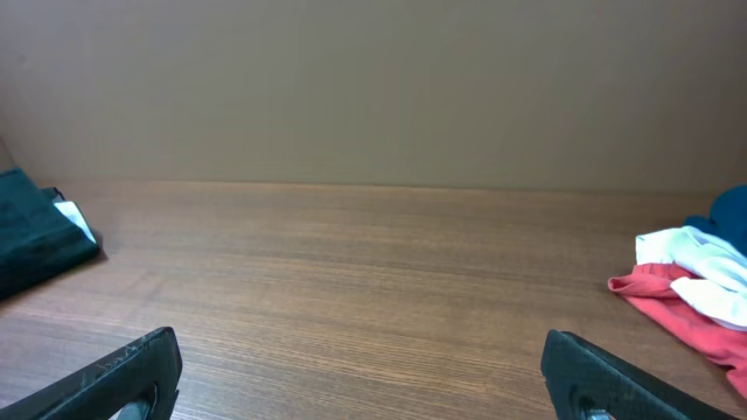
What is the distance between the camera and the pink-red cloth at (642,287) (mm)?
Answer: 352
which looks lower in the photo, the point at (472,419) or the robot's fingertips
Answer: the point at (472,419)
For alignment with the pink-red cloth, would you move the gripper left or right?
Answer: right
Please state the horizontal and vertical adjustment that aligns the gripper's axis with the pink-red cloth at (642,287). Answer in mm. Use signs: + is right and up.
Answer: 255, -142
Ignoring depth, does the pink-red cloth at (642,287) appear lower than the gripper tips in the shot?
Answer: no
